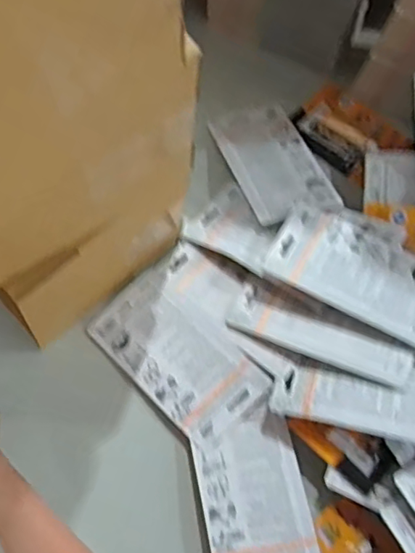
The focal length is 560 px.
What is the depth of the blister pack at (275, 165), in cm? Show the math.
Endpoints: (224, 114), (284, 219)
Actual size ≈ 15.8 cm
Size in pixels = √((284 - 224)² + (219 - 114)²) = 121 px
Depth = focal length × actual size / size in pixels = 560 × 15.8 / 121 = 73.1 cm
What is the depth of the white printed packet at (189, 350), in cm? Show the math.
Endpoints: (120, 293), (236, 419)
Actual size ≈ 19.7 cm
Size in pixels = √((236 - 120)² + (419 - 293)²) = 171 px
Depth = focal length × actual size / size in pixels = 560 × 19.7 / 171 = 64.5 cm
